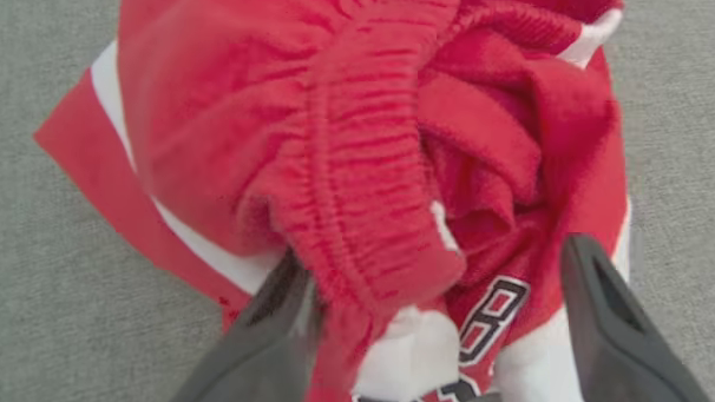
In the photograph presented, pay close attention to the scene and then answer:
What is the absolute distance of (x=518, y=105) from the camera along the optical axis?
125mm

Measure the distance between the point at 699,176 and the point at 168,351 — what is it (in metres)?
0.183

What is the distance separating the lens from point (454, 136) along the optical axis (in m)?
0.115

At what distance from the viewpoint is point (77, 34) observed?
21.9 centimetres

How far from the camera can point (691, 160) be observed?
0.629 ft

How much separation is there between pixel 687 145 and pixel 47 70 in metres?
0.226

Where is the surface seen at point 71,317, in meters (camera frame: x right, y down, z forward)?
(-0.082, 0.034, 0.179)

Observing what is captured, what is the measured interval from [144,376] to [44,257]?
48 millimetres

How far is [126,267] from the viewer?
0.611ft

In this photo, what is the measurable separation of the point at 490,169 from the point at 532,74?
2.3 centimetres

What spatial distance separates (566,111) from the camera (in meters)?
0.121

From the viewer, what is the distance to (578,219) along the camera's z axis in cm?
12.1

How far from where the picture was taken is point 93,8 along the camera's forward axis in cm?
22.4

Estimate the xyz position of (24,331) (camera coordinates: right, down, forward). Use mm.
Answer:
(-93, 37, 177)

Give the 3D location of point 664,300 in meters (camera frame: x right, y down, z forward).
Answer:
(0.096, 0.031, 0.169)

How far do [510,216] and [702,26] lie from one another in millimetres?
170

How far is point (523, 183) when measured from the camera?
0.395 ft
